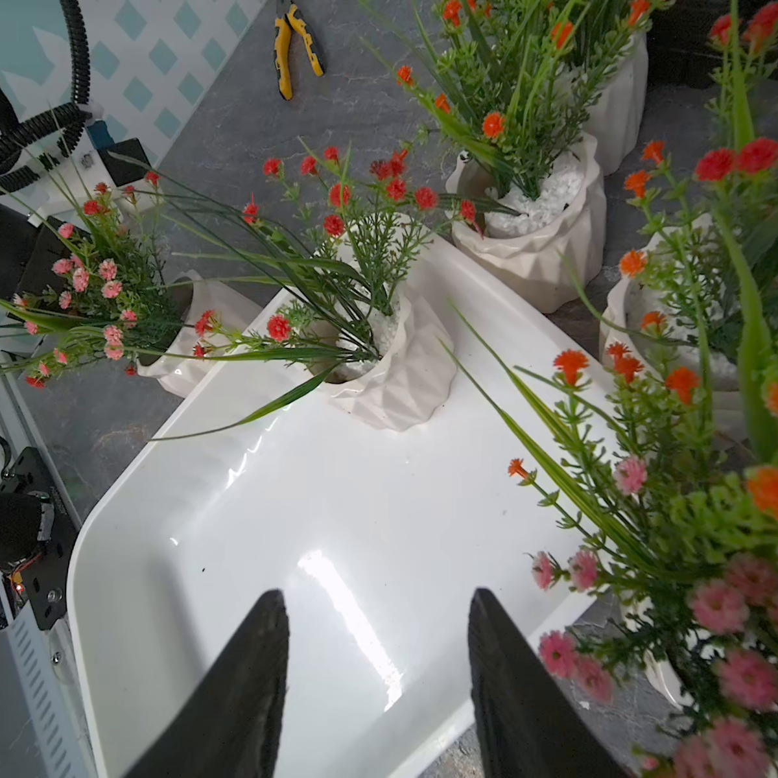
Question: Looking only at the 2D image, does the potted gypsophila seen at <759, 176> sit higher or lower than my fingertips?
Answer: higher

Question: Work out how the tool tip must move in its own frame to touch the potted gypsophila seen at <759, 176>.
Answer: 4.1 inches to the right, 3.2 inches up and 2.7 inches forward

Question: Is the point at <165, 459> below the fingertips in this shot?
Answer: no

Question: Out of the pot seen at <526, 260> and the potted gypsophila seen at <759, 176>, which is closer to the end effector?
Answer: potted gypsophila

